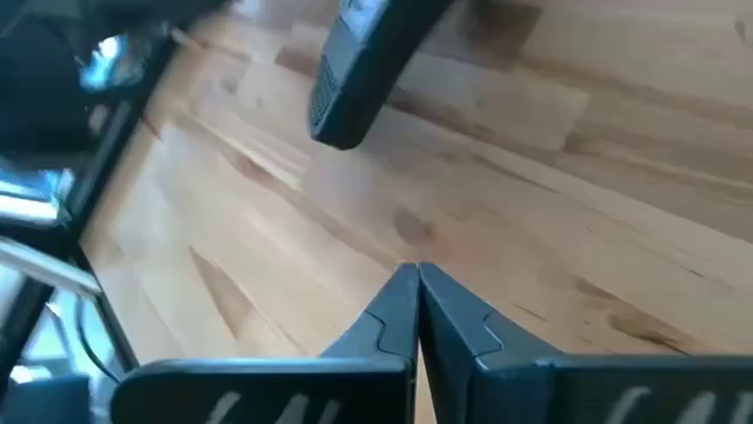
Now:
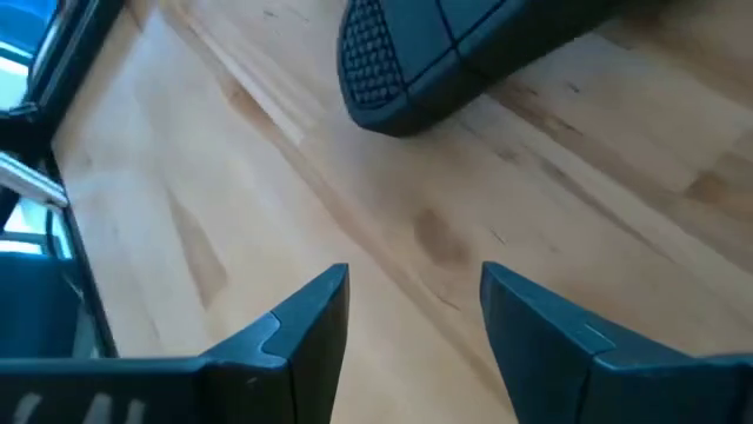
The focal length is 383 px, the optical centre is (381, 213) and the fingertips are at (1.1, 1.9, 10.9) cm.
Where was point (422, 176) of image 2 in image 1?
[391, 184]
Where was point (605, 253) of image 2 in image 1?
[525, 204]
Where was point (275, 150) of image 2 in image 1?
[280, 198]
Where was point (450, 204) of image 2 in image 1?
[412, 199]
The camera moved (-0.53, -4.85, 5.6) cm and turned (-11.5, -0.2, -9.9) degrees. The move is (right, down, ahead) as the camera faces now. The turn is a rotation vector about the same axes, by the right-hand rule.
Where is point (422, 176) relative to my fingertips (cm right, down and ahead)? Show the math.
In image 1: (391, 184)
Lens distortion: small
Without the rotation = (391, 184) rotated by (11.5, 0.2, 9.9) degrees = (405, 107)
Shift in y = 107 - 176 = -69 px
Pixels from centre = 107 - 213 = -106 px
Depth = (focal length * move down - pixels from centre * move ahead) / shift = (383 * (-4.85) - (-106) * 5.6) / (-69) = (-1857.55 - (-593.6)) / (-69) = -1263.95 / (-69) = 18.3 cm
Right of the camera = (x - centre x) * depth / focal length = (422 - 381) * 18.3 / 383 = 2.0 cm
Down from the camera = (y - centre y) * depth / focal length = (176 - 213) * 18.3 / 383 = -1.8 cm
Offset = (right, down, depth) - fingertips = (2.0, -1.8, 18.3) - (1.1, 1.9, 10.9) = (0.9, -3.7, 7.4) cm
Between the fingers? no
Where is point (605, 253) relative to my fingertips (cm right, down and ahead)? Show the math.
In image 1: (525, 204)
Lens distortion: small
Without the rotation = (525, 204) rotated by (11.5, 0.2, 9.9) degrees = (535, 152)
Shift in y = 152 - 253 = -101 px
Pixels from centre = 152 - 213 = -61 px
Depth = (focal length * move down - pixels from centre * move ahead) / shift = (383 * (-4.85) - (-61) * 5.6) / (-101) = (-1857.55 - (-341.6)) / (-101) = -1515.95 / (-101) = 15.0 cm
Right of the camera = (x - centre x) * depth / focal length = (605 - 381) * 15.0 / 383 = 8.8 cm
Down from the camera = (y - centre y) * depth / focal length = (253 - 213) * 15.0 / 383 = 1.6 cm
Offset = (right, down, depth) - fingertips = (8.8, 1.6, 15.0) - (1.1, 1.9, 10.9) = (7.7, -0.3, 4.1) cm
Between the fingers? no
